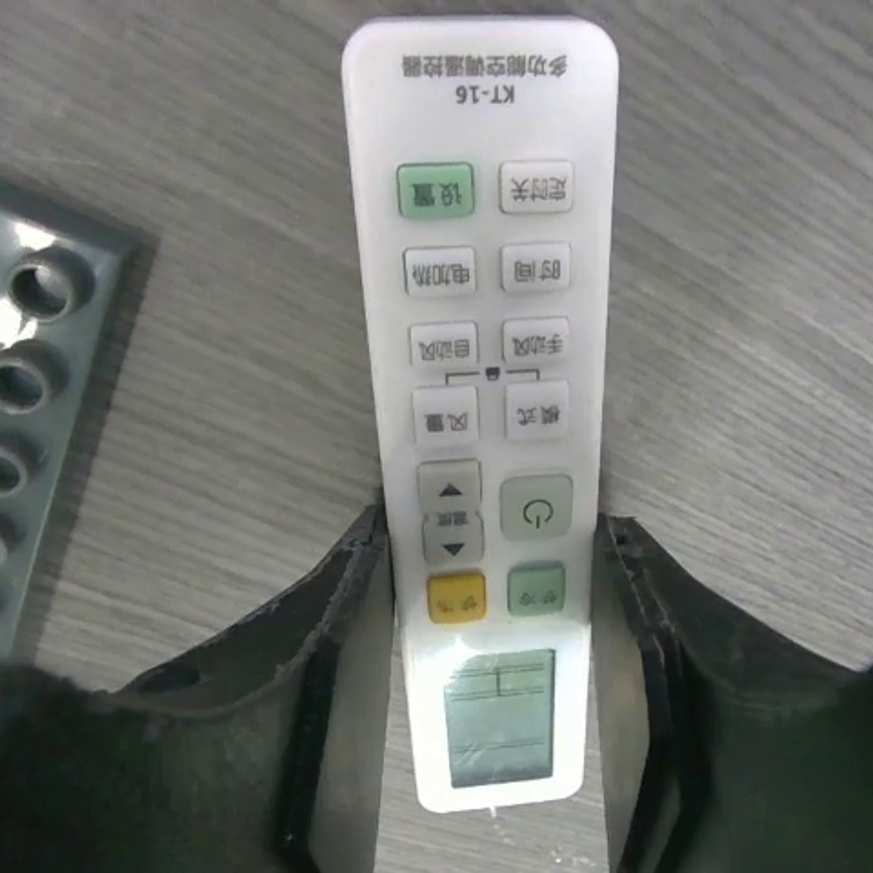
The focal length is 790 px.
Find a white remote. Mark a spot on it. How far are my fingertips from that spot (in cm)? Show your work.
Where the fingertips would meet: at (505, 536), depth ≈ 14.9 cm
White remote: at (481, 95), depth ≈ 10.5 cm
Forward = object depth - fingertip depth = 10.5 - 14.9 = -4.4 cm
Right of the fingertips ≈ -0.2 cm
Down from the fingertips ≈ -6.4 cm
Distance = sqrt(forward^2 + right^2 + down^2) = sqrt((-4.4)^2 + (-0.2)^2 + (-6.4)^2) = 7.8 cm
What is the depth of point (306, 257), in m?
0.125
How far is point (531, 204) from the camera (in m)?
0.112
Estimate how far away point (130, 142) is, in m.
0.114
